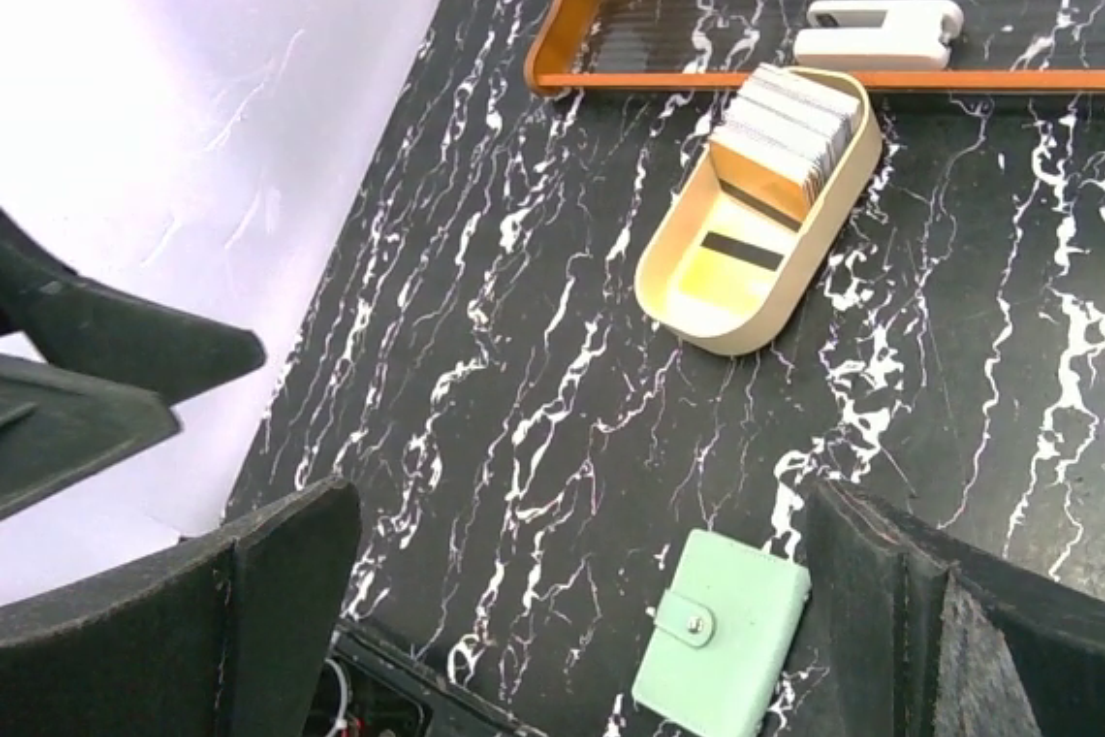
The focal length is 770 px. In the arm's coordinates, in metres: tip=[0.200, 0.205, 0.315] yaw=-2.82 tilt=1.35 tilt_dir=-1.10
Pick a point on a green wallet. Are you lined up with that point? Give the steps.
Green wallet: at (733, 602)
Spot straight below the gripper: (934, 644)
Gap right in the picture ≈ -0.099 m
Gap up in the picture ≈ 0.030 m
Picture right, in the arm's axes = (cos(yaw), sin(yaw)) = (cos(-2.82), sin(-2.82)) = (-0.949, -0.316)
Picture up, in the arm's axes = (-sin(yaw), cos(yaw)) = (0.316, -0.949)
Move = gap right × picture right + gap up × picture up = -0.099 × (-0.949, -0.316) + 0.030 × (0.316, -0.949) = (0.103, 0.003) m
Target = tip + move = (0.200, 0.205) + (0.103, 0.003) = (0.303, 0.208) m
Distance to move = √(0.103² + 0.003²) = 0.103 m
Lined up (within 0.02 m)? 0.103 ≥ 0.02, so no
